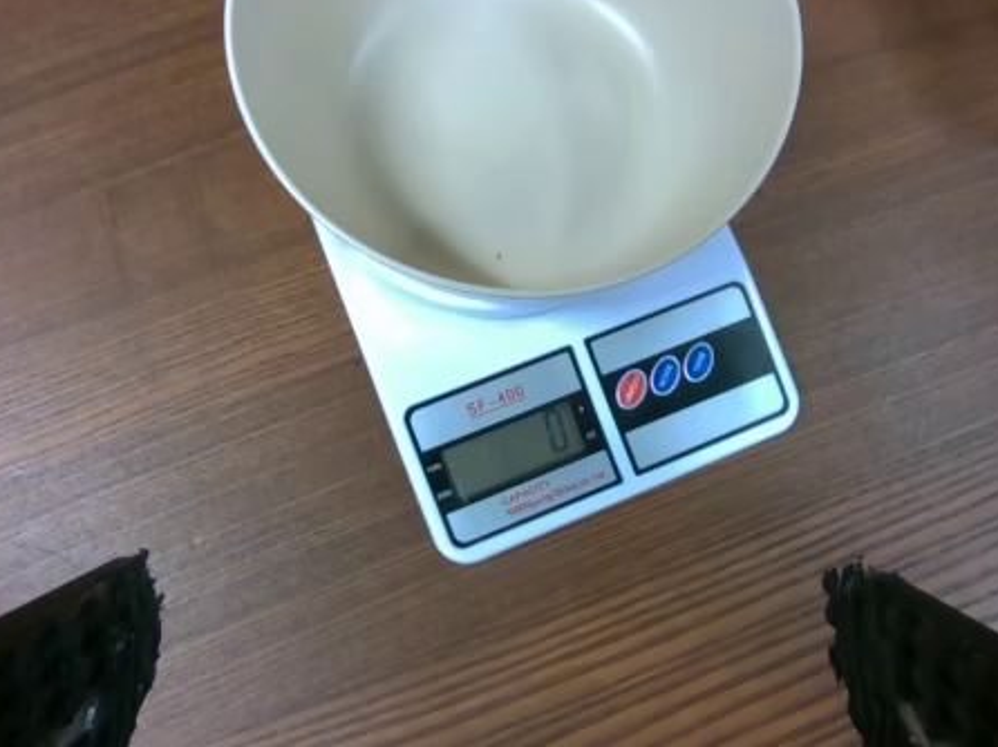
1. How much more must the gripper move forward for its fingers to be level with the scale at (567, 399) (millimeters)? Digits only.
166
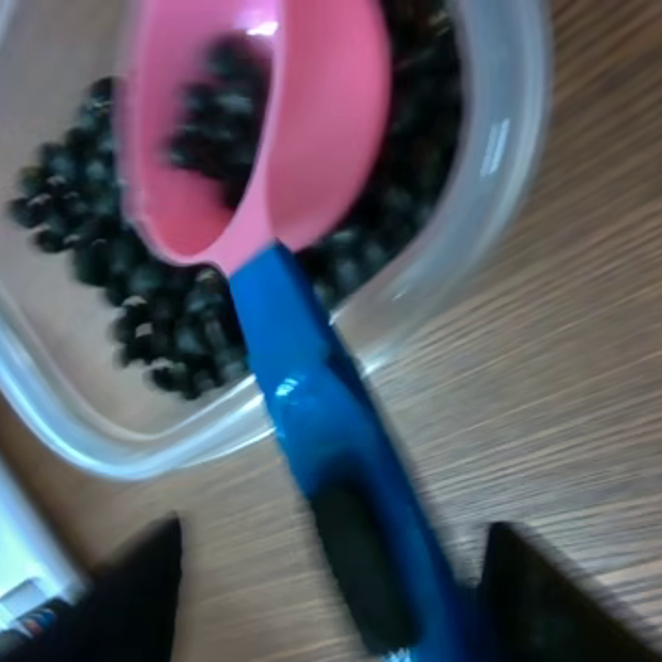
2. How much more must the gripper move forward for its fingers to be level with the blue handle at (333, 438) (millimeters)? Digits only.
6
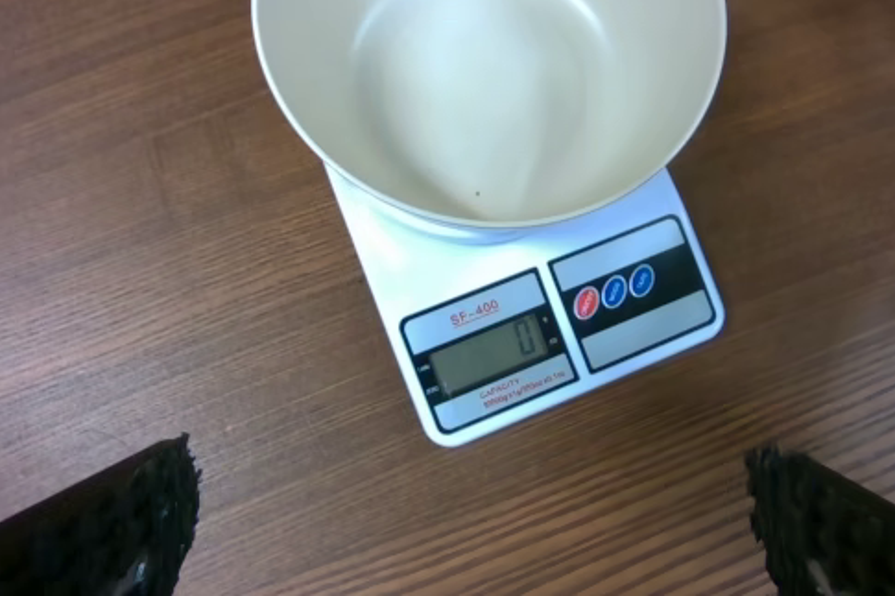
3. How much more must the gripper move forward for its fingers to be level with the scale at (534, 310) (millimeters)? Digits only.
166
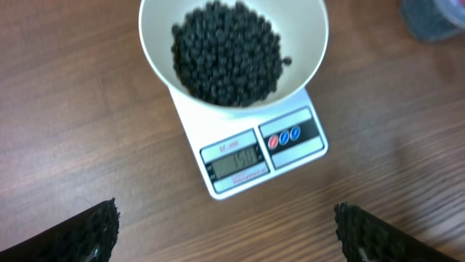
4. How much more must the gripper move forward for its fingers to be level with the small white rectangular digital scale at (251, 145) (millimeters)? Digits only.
167
